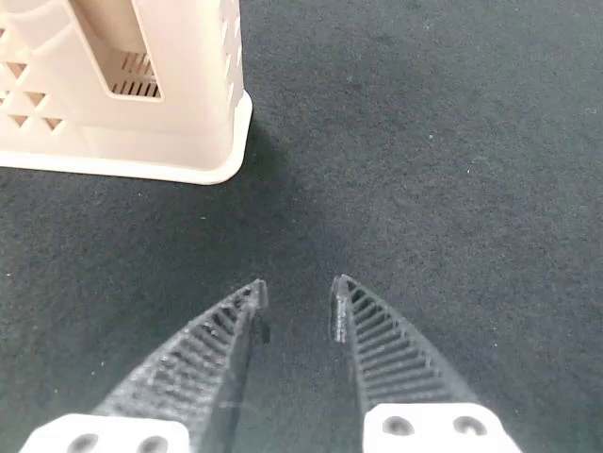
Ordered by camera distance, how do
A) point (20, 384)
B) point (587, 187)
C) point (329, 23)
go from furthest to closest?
point (329, 23) → point (587, 187) → point (20, 384)

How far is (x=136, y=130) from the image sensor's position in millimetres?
208

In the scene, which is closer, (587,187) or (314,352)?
(314,352)

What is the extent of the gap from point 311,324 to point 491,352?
0.079 meters

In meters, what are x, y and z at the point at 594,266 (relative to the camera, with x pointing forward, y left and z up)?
(0.204, -0.142, -0.022)

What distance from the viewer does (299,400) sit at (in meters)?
0.176

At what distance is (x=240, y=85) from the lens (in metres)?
0.231

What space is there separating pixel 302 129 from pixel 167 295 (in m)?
0.112

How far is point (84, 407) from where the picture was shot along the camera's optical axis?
6.79 inches

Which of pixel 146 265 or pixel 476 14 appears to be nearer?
pixel 146 265

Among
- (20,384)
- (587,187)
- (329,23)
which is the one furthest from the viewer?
(329,23)

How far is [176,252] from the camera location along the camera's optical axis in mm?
202

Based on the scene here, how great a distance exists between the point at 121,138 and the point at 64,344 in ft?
0.326

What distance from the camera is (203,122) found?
198 mm

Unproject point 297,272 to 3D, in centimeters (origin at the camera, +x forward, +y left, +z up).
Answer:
(19.9, -0.1, -2.4)

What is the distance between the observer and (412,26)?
0.272m

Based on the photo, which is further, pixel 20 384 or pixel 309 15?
pixel 309 15

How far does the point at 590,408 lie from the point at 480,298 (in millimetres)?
60

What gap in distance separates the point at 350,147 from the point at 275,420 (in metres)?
0.138

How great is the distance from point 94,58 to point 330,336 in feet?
0.490

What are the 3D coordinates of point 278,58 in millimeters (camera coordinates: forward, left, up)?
(258, 11, 97)

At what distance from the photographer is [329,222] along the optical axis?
21.1 centimetres

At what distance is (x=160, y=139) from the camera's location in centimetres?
21.0
